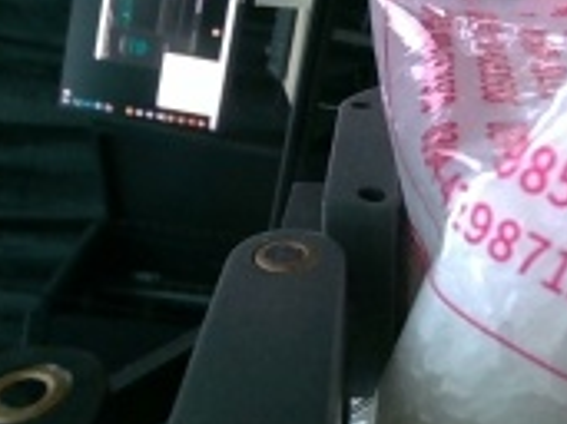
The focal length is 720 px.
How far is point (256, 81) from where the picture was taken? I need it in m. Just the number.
1.951
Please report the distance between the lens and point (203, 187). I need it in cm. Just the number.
216.6
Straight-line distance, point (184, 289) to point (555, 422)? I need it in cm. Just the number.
217.0
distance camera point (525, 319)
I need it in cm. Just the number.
6.0
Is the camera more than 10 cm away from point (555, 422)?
no
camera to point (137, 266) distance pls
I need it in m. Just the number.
2.266
